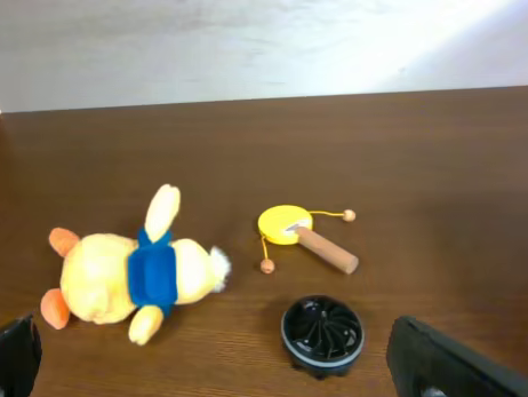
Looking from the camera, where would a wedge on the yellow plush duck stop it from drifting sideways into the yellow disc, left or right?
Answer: right
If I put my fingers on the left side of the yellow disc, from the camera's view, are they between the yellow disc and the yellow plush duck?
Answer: yes
